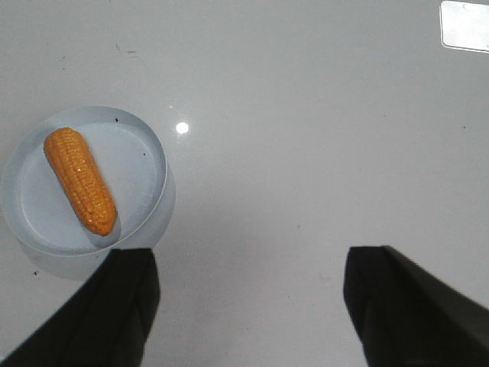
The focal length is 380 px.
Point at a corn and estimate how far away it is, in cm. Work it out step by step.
Position in the image: (66, 152)
Opposite edges: (56, 130), (109, 232)
Span in pixels = √((109 - 56)² + (232 - 130)²) = 115 px
Actual span ≈ 13.1 cm
Depth = focal length × actual span / span in pixels = 380 × 13.1 / 115 = 43.3 cm
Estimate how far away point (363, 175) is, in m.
0.446
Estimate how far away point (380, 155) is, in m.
0.456
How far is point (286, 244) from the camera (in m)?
0.414
